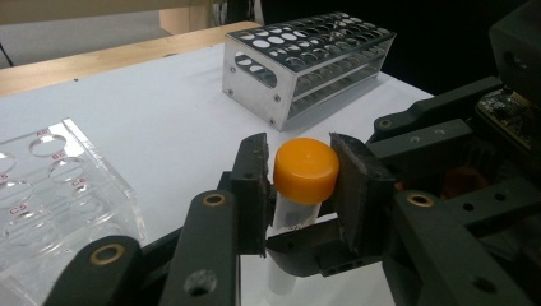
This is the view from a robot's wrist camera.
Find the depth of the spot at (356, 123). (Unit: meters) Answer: Approximately 0.347 meters.
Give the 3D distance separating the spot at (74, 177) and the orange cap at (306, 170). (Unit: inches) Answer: Best guess: 4.9 inches.
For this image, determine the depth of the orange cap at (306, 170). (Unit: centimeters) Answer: I'd estimate 9.2 centimeters.
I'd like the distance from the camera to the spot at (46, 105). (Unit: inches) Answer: 11.0 inches.
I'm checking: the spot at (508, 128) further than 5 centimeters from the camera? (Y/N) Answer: Y
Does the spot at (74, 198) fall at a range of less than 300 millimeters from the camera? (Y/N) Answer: Y
